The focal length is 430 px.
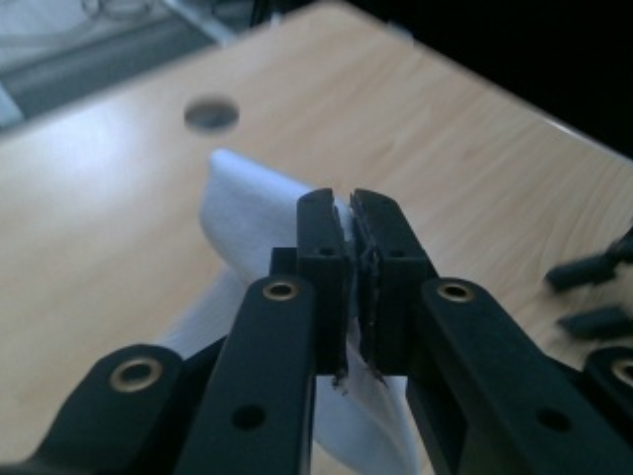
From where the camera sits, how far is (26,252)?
0.958 ft

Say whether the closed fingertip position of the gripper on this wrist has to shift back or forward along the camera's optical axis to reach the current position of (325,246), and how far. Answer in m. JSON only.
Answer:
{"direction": "back", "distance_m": 0.025}

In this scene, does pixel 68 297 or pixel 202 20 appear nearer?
pixel 68 297

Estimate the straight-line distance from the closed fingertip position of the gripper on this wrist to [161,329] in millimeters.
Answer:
195

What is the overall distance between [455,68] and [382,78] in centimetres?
9.0

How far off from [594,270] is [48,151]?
422 millimetres

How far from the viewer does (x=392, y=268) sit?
8.3 cm

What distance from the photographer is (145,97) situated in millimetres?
401

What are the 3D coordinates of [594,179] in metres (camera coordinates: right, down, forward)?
(0.252, -0.053, 0.387)

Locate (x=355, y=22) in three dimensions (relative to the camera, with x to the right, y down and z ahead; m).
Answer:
(0.047, -0.262, 0.520)

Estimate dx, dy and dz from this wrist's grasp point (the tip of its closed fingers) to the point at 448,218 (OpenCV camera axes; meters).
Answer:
(0.095, -0.021, 0.229)

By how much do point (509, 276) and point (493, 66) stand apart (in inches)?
23.46

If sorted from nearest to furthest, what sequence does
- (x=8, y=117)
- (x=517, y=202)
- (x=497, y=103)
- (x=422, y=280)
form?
(x=422, y=280)
(x=517, y=202)
(x=497, y=103)
(x=8, y=117)

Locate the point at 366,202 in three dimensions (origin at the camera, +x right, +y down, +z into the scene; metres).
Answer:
(0.013, -0.009, 0.108)

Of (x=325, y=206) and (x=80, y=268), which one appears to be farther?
(x=80, y=268)

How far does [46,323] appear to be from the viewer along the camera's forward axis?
0.866 feet

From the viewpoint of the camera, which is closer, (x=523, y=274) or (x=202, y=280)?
(x=202, y=280)

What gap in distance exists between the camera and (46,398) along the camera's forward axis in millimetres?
238

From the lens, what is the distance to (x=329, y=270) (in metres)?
0.084

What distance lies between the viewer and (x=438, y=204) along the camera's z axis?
1.151 ft

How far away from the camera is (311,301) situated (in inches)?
2.89

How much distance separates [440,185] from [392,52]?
0.677 ft

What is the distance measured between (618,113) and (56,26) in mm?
1576

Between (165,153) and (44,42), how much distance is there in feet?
4.558

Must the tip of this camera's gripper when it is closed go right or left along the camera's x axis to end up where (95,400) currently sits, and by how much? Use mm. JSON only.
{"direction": "left", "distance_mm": 38}

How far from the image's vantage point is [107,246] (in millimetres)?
300

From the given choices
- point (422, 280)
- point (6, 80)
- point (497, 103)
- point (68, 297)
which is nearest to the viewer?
point (422, 280)
